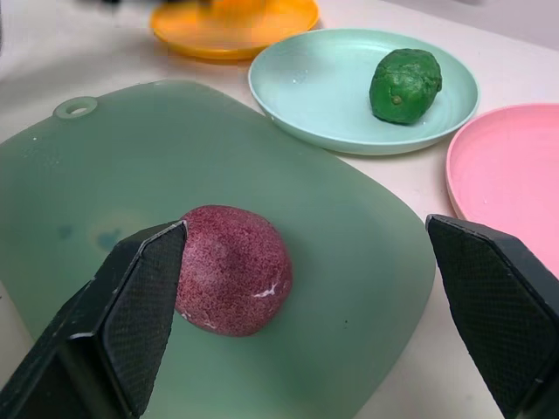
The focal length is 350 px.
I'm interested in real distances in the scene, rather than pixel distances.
dist the spot at pixel (458, 183) to the spot at pixel (41, 91) = 38.2 centimeters
closest to lens, the spot at pixel (64, 232) or the spot at pixel (260, 248) = the spot at pixel (260, 248)
the spot at pixel (200, 125) distance from viewpoint = 29.2 centimeters
3D dist the spot at pixel (200, 125) to the spot at pixel (368, 402) = 23.4 centimeters
the spot at pixel (368, 402) depth from viewpoint = 15.6 centimeters
the spot at pixel (41, 91) distance to camera = 33.6 centimeters
range to the spot at pixel (458, 183) = 23.2 centimeters
